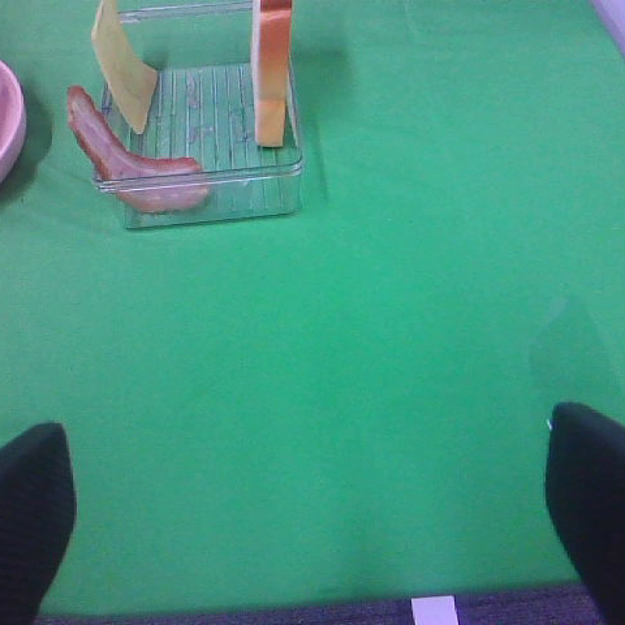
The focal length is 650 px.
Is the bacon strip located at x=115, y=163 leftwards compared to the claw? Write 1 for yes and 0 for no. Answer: 1
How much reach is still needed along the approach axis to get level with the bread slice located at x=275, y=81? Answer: 35.5 cm in the pointing direction.
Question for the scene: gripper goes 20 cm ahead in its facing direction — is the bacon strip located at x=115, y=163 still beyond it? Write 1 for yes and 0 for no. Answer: 1
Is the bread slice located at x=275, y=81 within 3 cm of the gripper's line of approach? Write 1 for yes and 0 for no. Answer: 0
